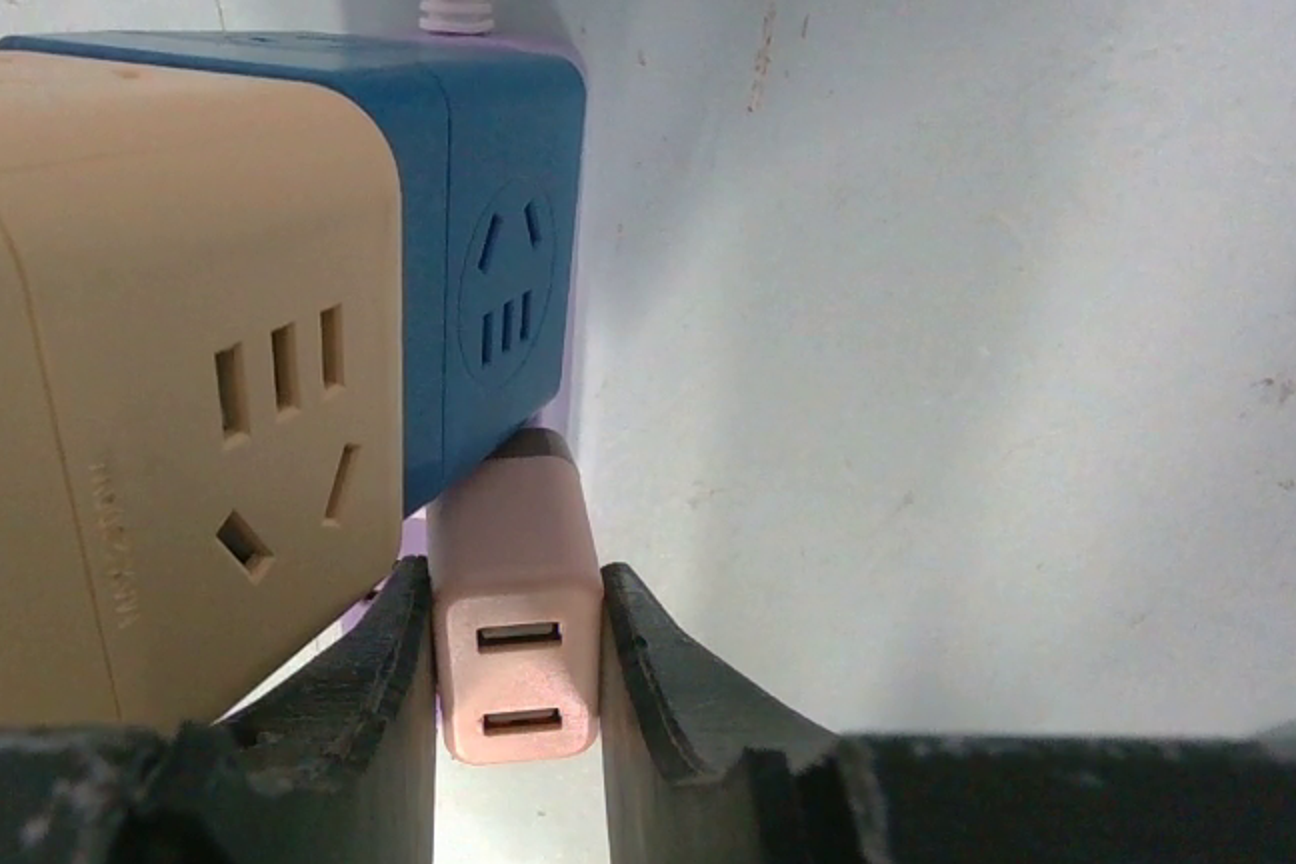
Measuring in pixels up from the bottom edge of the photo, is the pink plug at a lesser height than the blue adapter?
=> Yes
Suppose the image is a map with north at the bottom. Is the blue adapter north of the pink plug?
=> No
